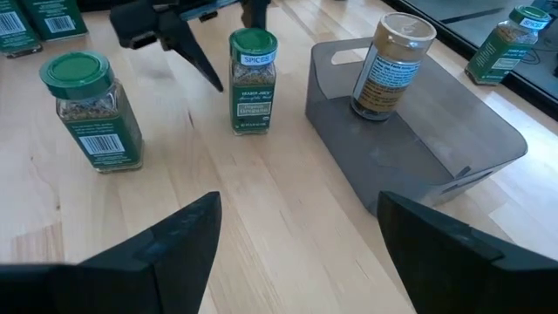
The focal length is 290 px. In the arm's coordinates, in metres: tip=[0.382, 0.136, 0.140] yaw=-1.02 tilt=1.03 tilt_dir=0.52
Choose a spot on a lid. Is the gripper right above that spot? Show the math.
Lid: at (76, 74)
Spot straight below the gripper: (282, 296)
Gap right in the image ≈ -0.155 m
Gap up in the image ≈ 0.119 m
Image right, in the arm's axes = (cos(yaw), sin(yaw)) = (cos(-1.02), sin(-1.02)) = (0.523, -0.852)
Image up, in the arm's axes = (-sin(yaw), cos(yaw)) = (0.852, 0.523)
Move = gap right × image right + gap up × image up = -0.155 × (0.523, -0.852) + 0.119 × (0.852, 0.523) = (0.020, 0.194) m
Goal = tip + move = (0.382, 0.136) + (0.020, 0.194) = (0.402, 0.330) m
Length of the move = √(0.020² + 0.194²) = 0.195 m
Lined up (within 0.02 m)? 0.195 ≥ 0.02, so no
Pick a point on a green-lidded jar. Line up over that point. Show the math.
Green-lidded jar: at (93, 109)
Spot straight below the gripper: (282, 296)
Gap right in the image ≈ -0.148 m
Gap up in the image ≈ 0.107 m
Image right, in the arm's axes = (cos(yaw), sin(yaw)) = (cos(-1.02), sin(-1.02)) = (0.523, -0.852)
Image up, in the arm's axes = (-sin(yaw), cos(yaw)) = (0.852, 0.523)
Move = gap right × image right + gap up × image up = -0.148 × (0.523, -0.852) + 0.107 × (0.852, 0.523) = (0.014, 0.182) m
Goal = tip + move = (0.382, 0.136) + (0.014, 0.182) = (0.396, 0.318) m
Length of the move = √(0.014² + 0.182²) = 0.183 m
Already lined up (within 0.02 m)? 0.183 ≥ 0.02, so no
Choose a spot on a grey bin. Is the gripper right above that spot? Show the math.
Grey bin: at (421, 155)
Spot straight below the gripper: (282, 296)
Gap right in the image ≈ 0.167 m
Gap up in the image ≈ 0.158 m
Image right, in the arm's axes = (cos(yaw), sin(yaw)) = (cos(-1.02), sin(-1.02)) = (0.523, -0.852)
Image up, in the arm's axes = (-sin(yaw), cos(yaw)) = (0.852, 0.523)
Move = gap right × image right + gap up × image up = 0.167 × (0.523, -0.852) + 0.158 × (0.852, 0.523) = (0.222, -0.060) m
Goal = tip + move = (0.382, 0.136) + (0.222, -0.060) = (0.604, 0.076) m
Length of the move = √(0.222² + (-0.060)²) = 0.230 m
Lined up (within 0.02 m)? 0.230 ≥ 0.02, so no
